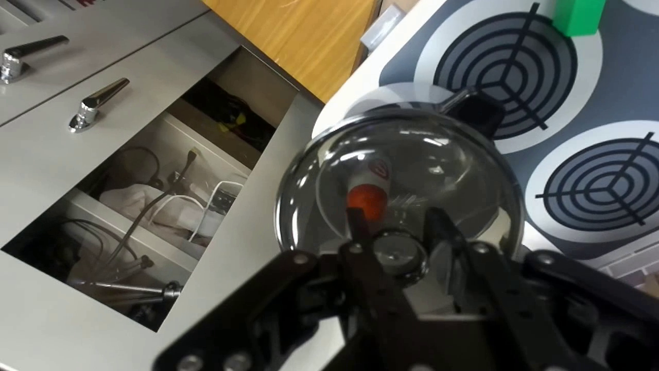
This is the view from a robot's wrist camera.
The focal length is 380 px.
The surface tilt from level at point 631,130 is 0 deg.
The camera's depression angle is 52 deg.
